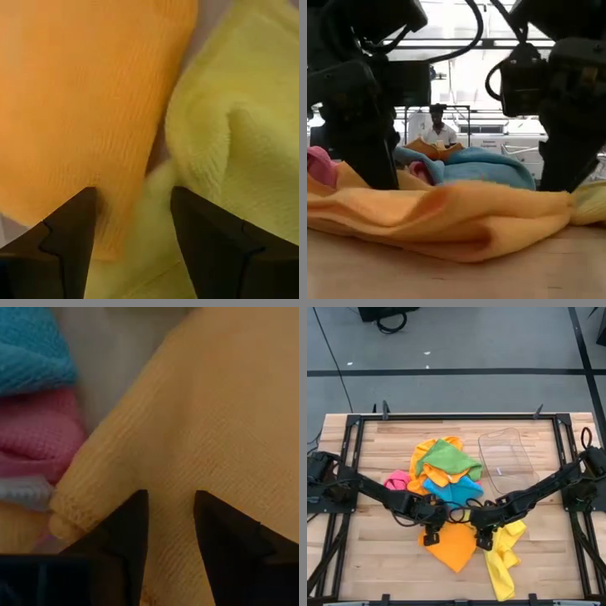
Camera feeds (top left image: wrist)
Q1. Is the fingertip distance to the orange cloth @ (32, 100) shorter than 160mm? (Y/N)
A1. Y

